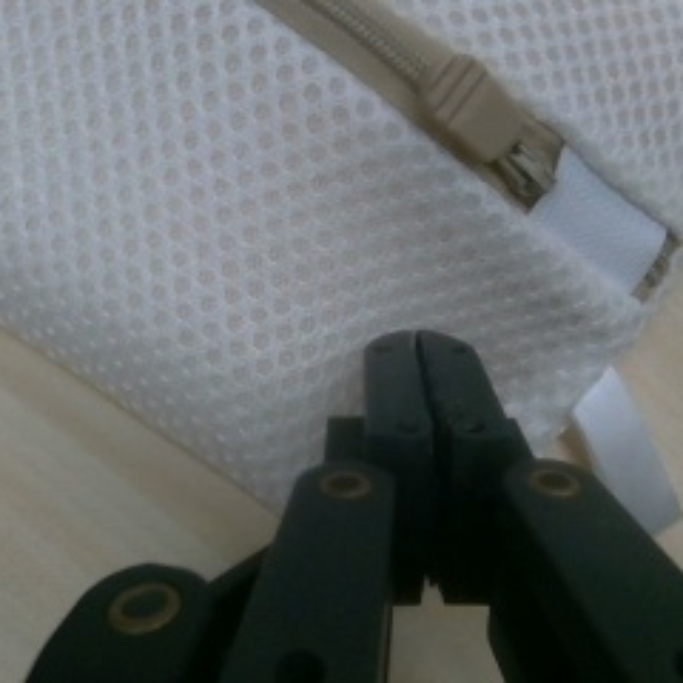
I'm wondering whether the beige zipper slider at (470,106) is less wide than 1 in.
Yep.

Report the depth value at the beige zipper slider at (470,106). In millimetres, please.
119

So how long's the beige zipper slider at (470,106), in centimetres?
3.2

